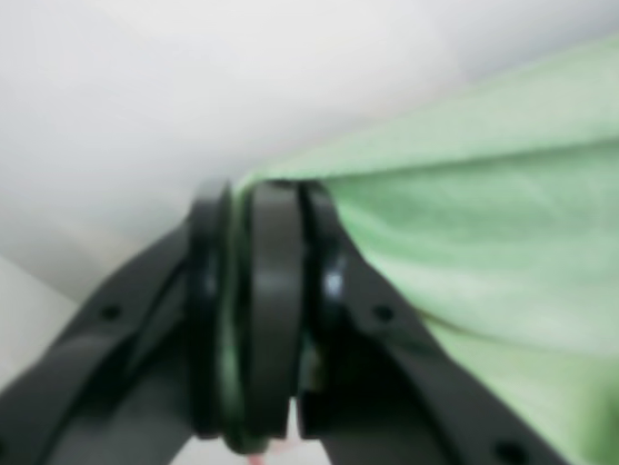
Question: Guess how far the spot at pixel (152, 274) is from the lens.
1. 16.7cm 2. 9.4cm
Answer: 2

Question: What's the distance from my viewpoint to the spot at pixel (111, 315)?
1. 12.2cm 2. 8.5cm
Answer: 2

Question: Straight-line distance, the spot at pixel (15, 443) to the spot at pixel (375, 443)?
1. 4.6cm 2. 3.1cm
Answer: 1

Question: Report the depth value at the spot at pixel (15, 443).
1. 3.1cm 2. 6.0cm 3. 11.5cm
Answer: 2

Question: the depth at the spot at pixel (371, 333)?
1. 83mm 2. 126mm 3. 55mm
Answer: 1

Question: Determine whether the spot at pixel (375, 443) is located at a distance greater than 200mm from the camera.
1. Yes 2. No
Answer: 2

